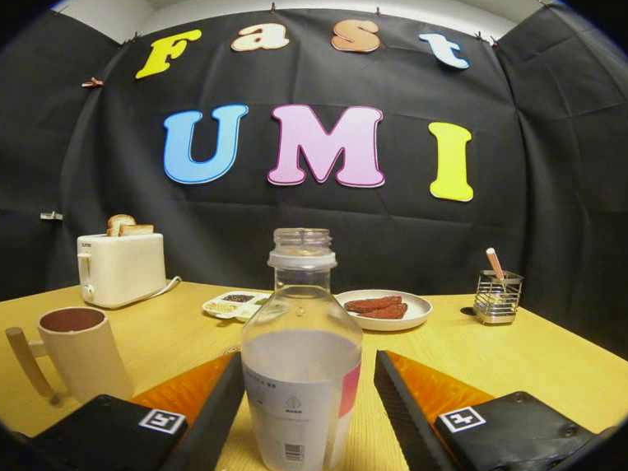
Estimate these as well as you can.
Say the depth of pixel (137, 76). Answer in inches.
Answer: ~32 inches.
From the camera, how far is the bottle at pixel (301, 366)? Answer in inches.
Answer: ~4 inches.
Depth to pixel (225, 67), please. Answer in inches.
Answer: ~31 inches.
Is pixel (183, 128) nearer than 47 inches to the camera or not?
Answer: Yep.
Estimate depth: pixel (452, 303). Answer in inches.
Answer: ~22 inches.
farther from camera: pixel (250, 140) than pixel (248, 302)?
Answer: Yep.
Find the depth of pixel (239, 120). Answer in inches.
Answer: ~31 inches.
